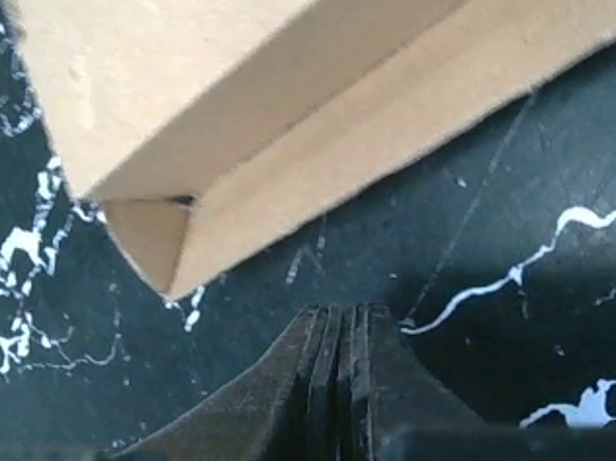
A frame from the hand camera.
Who's closer to the camera, pixel (77, 360) or pixel (366, 409)? Use a full sentence. Answer: The nearer to the camera, of pixel (77, 360) and pixel (366, 409), is pixel (366, 409).
Which is farther out, pixel (399, 34) or pixel (206, 186)? Use a full sentence. Answer: Seen from the camera, of pixel (399, 34) and pixel (206, 186) the further one is pixel (206, 186).
How far does pixel (450, 26) lie from the point of view of this shot? Use a full sentence. Answer: The depth of pixel (450, 26) is 14.2 cm.
Tell me the distance from the viewpoint to pixel (472, 8). Use a full sentence. Answer: The z-distance from the camera to pixel (472, 8) is 13.9 cm.
